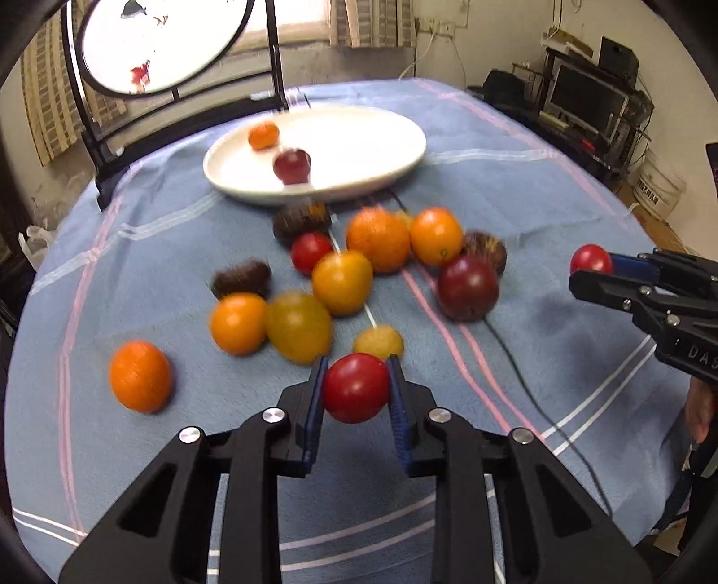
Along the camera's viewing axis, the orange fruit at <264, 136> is 294 mm out.
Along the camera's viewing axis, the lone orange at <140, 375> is 119 mm out.
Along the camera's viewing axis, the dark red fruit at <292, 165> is 232 mm out.
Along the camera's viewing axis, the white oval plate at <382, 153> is 294 mm out.
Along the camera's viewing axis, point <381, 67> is 872 mm out.
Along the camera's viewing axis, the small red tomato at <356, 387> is 100 mm out.
